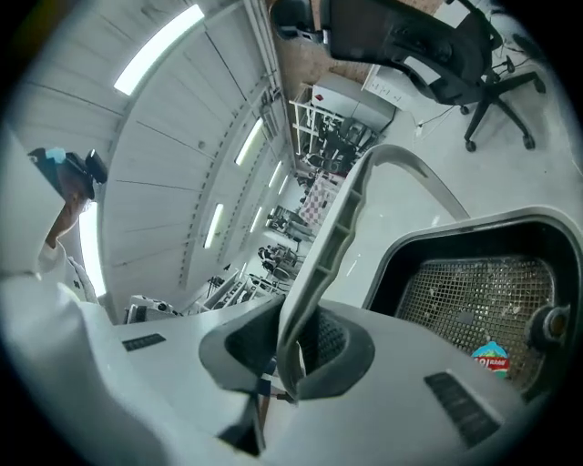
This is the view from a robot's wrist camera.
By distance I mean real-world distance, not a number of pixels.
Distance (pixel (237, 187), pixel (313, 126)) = 2.54 m
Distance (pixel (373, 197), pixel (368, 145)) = 1.60 m
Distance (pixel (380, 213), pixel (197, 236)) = 3.18 m
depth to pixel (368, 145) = 2.28 m
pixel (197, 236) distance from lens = 2.55 m
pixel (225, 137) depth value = 2.19 m
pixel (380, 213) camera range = 1.26 m
